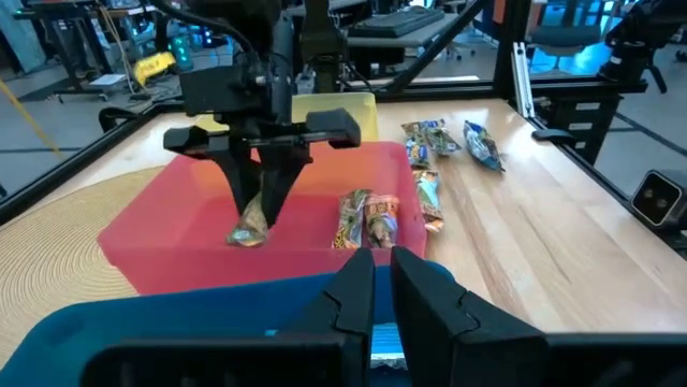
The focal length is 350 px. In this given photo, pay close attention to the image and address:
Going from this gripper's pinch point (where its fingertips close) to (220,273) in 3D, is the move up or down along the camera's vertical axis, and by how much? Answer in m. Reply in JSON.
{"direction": "down", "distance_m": 0.036}

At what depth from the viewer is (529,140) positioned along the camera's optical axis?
20.93 inches

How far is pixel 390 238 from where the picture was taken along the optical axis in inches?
12.52

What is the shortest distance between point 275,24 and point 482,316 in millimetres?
300

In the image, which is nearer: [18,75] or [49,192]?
[49,192]

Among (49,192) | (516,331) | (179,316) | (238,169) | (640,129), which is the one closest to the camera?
(516,331)

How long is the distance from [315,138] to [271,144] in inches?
1.47

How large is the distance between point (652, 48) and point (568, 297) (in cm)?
61.8

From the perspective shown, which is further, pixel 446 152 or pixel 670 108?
pixel 670 108

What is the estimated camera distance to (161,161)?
1.738 feet

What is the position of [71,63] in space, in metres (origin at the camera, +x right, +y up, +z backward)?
(-2.812, 1.363, -3.515)

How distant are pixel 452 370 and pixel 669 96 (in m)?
4.27

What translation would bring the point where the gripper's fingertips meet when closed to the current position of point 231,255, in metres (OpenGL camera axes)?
(-0.090, -0.021, -0.131)

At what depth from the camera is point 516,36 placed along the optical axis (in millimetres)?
630

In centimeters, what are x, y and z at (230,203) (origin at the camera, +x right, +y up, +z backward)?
(-13.7, -0.7, -40.9)

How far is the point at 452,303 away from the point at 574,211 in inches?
15.06

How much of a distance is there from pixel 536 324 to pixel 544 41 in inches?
120.04

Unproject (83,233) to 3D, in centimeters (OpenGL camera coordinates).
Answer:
(-29.5, -4.1, -38.6)

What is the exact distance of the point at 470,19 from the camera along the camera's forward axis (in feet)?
2.05

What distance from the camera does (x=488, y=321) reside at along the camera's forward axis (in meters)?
0.06

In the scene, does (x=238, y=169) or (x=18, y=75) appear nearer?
(x=238, y=169)

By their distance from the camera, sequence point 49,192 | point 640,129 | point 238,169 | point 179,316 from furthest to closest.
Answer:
point 640,129
point 49,192
point 238,169
point 179,316

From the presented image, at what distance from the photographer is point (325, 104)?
0.56m

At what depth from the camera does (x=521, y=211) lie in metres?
0.38

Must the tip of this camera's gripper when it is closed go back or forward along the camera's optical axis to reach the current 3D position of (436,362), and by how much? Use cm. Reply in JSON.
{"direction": "back", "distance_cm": 4.1}

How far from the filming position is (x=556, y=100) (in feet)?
2.24

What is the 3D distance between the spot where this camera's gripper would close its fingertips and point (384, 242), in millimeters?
202
